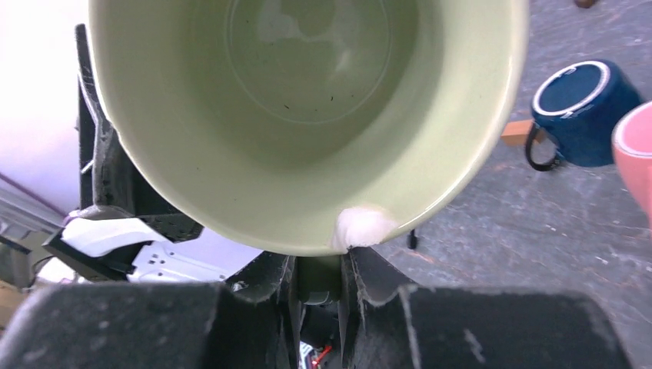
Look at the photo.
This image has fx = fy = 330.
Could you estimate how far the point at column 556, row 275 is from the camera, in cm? 34 cm
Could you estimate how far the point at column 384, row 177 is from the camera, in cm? 12 cm
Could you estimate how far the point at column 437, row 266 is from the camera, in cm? 47 cm
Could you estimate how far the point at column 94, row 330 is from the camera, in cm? 3 cm
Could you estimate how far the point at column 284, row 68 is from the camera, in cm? 14 cm
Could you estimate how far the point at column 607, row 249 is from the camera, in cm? 31 cm
